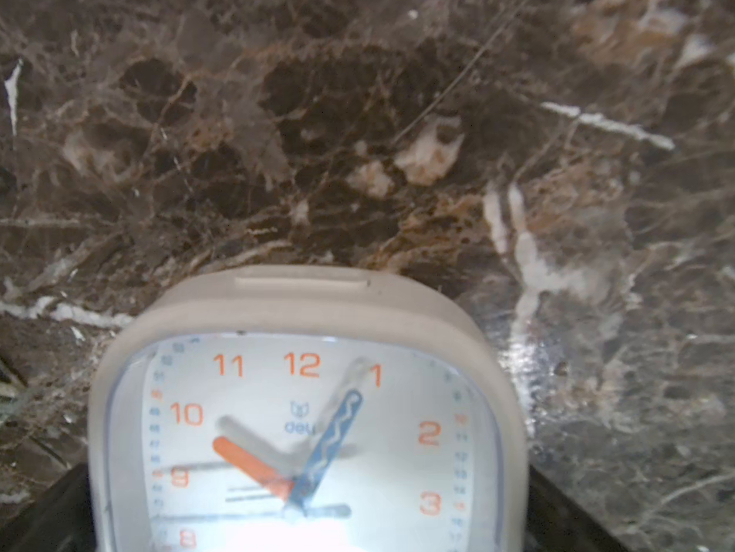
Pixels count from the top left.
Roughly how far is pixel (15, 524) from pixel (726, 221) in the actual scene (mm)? 162mm.
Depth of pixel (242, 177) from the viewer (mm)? 99mm.
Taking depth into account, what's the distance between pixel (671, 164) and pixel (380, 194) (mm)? 65mm.
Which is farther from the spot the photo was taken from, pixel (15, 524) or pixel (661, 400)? Pixel (661, 400).
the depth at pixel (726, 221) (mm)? 108mm.
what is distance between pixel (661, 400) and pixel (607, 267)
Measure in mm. 41mm.
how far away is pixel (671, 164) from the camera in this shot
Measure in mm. 103mm.
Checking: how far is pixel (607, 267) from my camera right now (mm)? 111mm.
